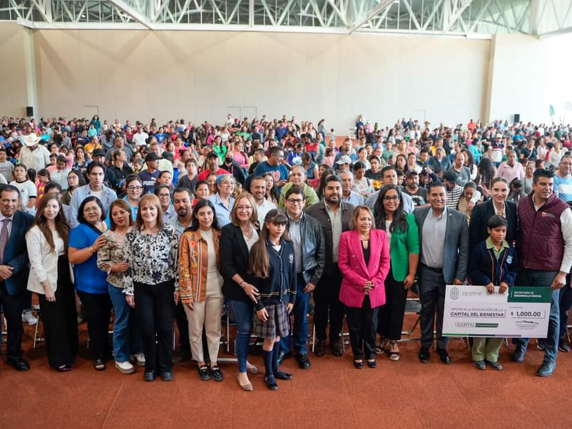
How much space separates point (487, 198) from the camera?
745 cm

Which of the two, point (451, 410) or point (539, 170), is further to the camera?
point (539, 170)

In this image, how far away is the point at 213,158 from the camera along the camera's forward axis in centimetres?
653

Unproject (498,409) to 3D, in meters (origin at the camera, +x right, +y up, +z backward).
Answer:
(1.68, -1.55, -3.68)

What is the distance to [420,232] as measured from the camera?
14.6 feet

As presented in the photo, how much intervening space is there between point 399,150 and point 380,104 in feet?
52.1

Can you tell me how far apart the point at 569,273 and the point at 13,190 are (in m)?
5.37

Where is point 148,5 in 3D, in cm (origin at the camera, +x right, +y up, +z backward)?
(-655, 998, -2251)

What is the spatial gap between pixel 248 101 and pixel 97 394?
21.9 m

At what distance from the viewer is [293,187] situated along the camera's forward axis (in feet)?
15.4

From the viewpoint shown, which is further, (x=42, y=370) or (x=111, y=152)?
(x=111, y=152)

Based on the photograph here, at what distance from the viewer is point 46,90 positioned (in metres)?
24.2

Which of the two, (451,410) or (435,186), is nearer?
(451,410)

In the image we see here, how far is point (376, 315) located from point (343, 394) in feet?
2.69

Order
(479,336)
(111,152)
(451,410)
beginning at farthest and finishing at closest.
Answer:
(111,152) → (479,336) → (451,410)

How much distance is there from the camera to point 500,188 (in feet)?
14.8

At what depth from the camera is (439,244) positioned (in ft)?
14.3

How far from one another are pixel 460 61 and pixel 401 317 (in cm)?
2343

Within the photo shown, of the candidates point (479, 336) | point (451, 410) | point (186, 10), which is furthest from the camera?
point (186, 10)

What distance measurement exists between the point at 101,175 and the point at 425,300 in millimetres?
3949

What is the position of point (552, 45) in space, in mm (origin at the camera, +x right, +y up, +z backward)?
(14117, 8964, -24552)

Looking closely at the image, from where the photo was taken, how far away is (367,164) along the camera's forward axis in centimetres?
891

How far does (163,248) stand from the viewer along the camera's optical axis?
394 cm
